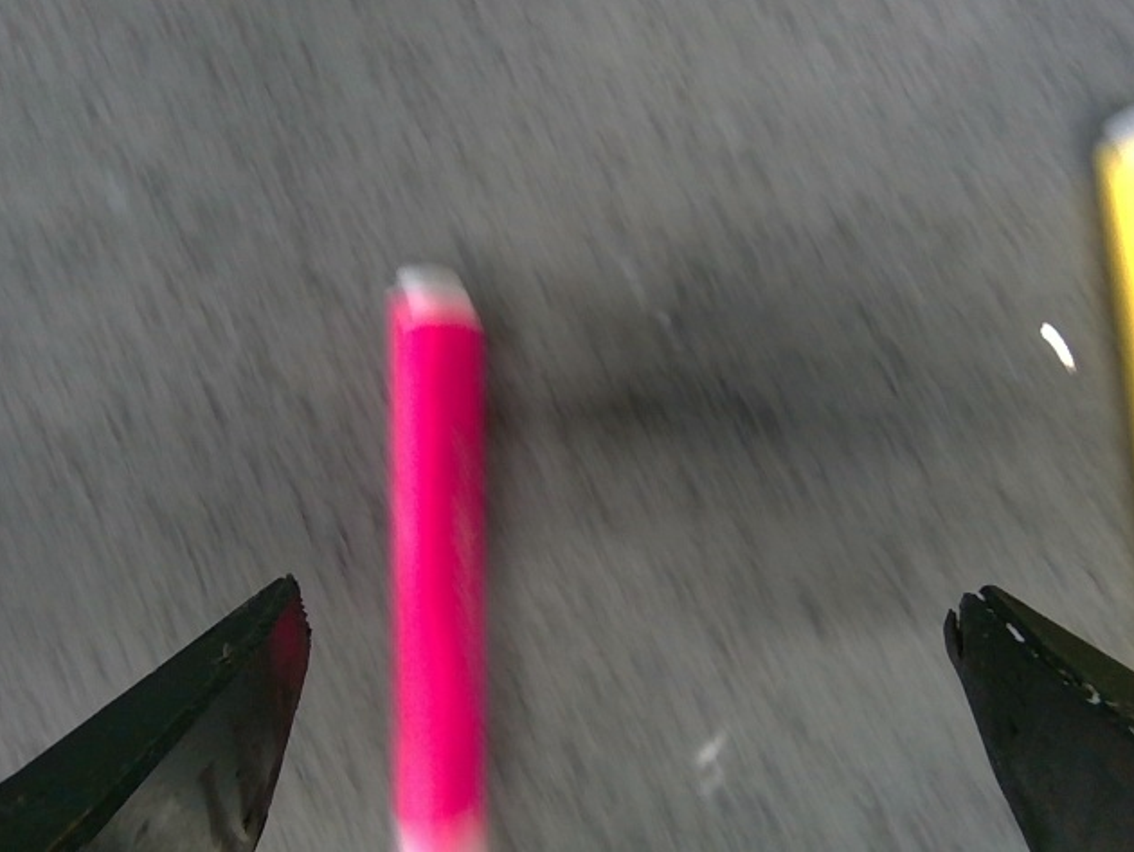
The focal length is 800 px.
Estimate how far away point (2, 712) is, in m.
0.167
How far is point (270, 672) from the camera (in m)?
0.088
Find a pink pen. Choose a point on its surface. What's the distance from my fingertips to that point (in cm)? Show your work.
Where the fingertips would meet: pixel (620, 611), depth: about 10.0 cm
Pink pen: pixel (436, 330), depth: about 15.6 cm
Ahead = object depth - fingertip depth = 15.6 - 10.0 = 5.6 cm
Right of the fingertips: about -3.1 cm
Down from the fingertips: about -4.2 cm
Total distance = sqrt(ahead^2 + right^2 + down^2) = sqrt(5.6^2 + (-3.1)^2 + (-4.2)^2) = 7.7 cm
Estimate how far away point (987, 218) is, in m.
0.152
